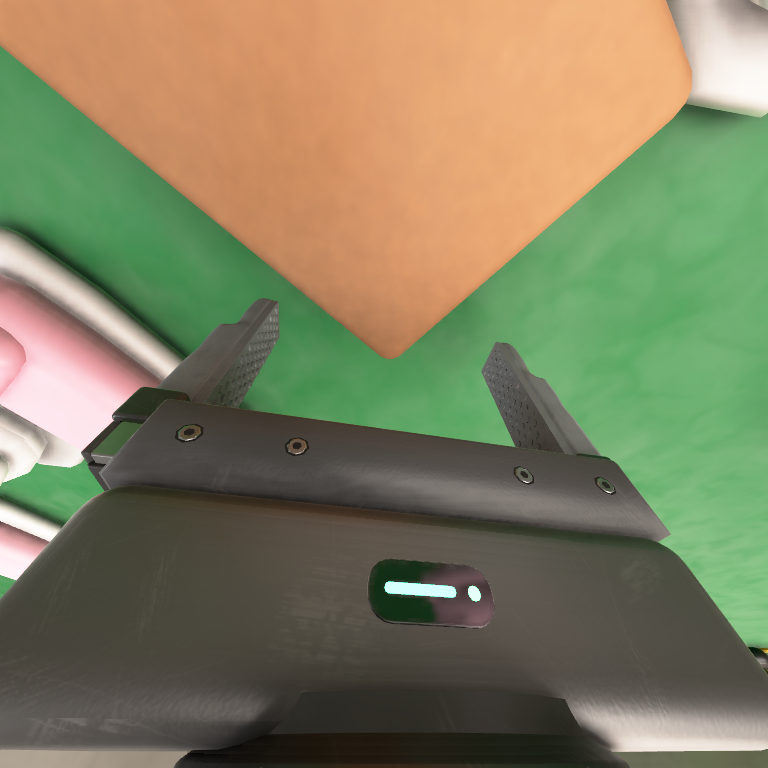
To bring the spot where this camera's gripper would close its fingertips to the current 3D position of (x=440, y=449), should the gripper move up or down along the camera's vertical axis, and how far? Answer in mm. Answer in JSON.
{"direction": "down", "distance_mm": 39}

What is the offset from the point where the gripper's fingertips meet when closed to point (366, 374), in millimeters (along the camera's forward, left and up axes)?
(58, 15, -17)

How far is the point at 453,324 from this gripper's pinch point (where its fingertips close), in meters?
0.053

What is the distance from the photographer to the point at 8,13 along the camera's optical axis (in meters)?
0.061

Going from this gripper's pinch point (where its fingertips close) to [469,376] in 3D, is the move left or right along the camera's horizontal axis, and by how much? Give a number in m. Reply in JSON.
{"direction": "right", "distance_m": 0.058}

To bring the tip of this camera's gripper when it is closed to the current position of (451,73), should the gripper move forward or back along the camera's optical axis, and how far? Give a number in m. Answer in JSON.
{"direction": "back", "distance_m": 0.089}

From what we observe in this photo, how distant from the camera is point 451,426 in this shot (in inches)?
9.21

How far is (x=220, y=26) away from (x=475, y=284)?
0.081m

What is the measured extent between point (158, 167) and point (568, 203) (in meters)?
0.107

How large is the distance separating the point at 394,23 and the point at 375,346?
7.5 centimetres

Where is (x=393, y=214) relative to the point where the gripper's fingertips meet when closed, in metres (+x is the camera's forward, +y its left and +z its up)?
(-0.073, 0.000, 0.022)

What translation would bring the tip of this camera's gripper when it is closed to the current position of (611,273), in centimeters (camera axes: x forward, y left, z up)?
(0.5, -12.0, 3.6)

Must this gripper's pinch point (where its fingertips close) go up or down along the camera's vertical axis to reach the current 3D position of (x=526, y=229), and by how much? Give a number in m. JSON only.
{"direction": "up", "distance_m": 0.018}

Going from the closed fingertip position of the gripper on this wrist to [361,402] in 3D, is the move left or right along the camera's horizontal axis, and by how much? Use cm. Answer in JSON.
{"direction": "left", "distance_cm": 2.0}

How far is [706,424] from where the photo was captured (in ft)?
0.697

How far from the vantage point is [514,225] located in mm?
77

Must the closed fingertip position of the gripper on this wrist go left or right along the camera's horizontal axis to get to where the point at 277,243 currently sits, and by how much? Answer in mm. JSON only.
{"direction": "left", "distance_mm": 33}

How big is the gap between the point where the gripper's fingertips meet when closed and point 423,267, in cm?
6.7

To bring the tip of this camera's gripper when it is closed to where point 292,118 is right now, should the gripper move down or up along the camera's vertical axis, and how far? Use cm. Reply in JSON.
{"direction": "up", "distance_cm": 3.9}

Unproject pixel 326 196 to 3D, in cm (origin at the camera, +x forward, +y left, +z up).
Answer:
(7.7, 1.5, 5.0)
